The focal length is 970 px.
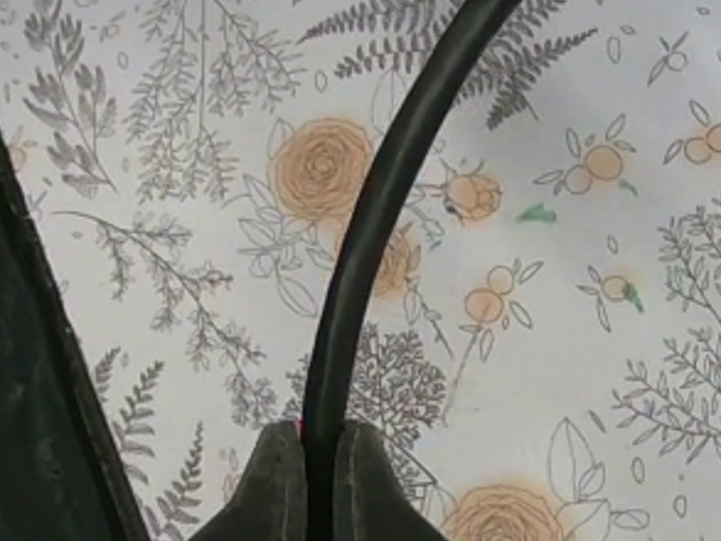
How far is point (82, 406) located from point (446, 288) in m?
0.144

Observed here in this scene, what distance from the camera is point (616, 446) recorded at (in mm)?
291

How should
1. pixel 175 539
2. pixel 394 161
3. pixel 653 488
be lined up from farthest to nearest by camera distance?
pixel 175 539
pixel 653 488
pixel 394 161

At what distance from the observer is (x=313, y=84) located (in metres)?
0.364

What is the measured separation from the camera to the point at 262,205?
35.6cm

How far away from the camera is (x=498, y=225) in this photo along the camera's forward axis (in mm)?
325

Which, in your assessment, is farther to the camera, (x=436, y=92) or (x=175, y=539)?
(x=175, y=539)

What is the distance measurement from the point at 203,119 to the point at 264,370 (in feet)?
0.345

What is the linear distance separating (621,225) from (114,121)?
20.3 cm

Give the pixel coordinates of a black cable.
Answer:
(385, 188)

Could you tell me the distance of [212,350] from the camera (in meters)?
0.344

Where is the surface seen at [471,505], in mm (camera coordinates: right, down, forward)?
(34, 73, 299)

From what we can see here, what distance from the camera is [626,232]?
12.23 inches

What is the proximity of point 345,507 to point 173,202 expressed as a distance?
0.278 metres

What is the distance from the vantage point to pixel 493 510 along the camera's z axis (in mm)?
297

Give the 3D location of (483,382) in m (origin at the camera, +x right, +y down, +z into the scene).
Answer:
(0.039, 0.036, 0.310)

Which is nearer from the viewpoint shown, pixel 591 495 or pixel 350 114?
pixel 591 495

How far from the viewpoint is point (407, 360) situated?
0.320m
